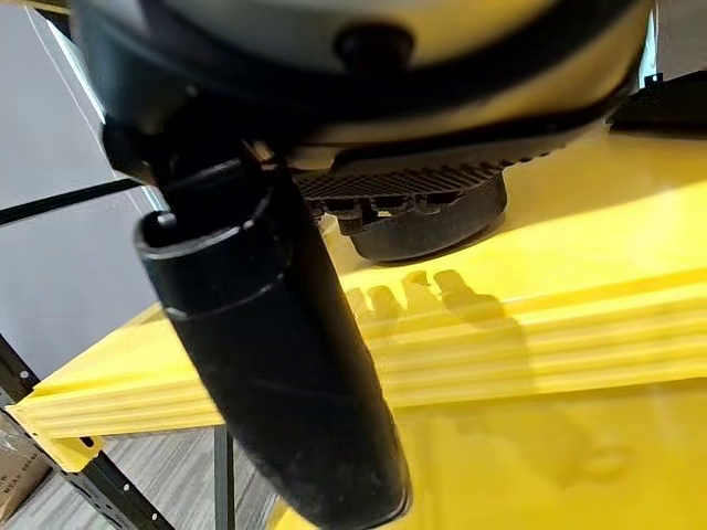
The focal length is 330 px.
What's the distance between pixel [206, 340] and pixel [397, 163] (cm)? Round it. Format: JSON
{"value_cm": 5}

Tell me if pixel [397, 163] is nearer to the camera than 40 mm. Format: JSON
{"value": false}

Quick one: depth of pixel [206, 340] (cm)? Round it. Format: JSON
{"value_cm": 6}

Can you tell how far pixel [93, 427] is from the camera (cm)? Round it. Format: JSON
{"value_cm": 29}

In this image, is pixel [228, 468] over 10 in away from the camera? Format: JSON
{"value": true}

